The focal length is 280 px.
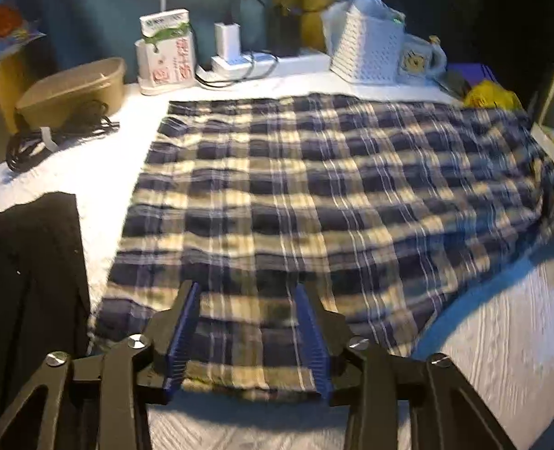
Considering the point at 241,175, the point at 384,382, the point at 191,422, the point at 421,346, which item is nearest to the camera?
the point at 384,382

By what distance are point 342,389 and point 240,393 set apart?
82 millimetres

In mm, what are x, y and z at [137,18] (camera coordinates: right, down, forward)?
(-193, -302, 289)

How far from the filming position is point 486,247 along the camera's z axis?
18.9cm

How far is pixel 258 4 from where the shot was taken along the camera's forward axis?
12.59 inches

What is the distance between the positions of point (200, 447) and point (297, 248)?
0.444 ft

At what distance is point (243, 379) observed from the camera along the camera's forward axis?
131 mm

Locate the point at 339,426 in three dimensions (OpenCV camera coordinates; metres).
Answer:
(0.037, 0.109, 0.122)

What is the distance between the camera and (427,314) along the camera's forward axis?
0.156 meters

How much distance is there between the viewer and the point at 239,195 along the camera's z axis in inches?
8.19

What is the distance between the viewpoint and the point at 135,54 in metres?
0.331

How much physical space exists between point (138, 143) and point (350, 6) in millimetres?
351

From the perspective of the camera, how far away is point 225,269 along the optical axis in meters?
0.168

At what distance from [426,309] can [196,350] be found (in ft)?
0.468

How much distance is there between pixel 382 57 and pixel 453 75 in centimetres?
16.7

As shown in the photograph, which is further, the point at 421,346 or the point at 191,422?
the point at 421,346

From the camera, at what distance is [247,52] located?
15.18 inches

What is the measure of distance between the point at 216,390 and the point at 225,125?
23.9cm

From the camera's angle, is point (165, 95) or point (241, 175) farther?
point (165, 95)

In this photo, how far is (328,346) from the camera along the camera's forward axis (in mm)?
79

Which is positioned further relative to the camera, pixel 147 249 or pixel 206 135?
pixel 206 135

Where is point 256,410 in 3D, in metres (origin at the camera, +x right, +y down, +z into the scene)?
(-0.008, 0.099, 0.126)

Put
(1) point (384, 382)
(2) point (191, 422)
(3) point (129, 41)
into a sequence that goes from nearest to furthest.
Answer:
(1) point (384, 382)
(2) point (191, 422)
(3) point (129, 41)
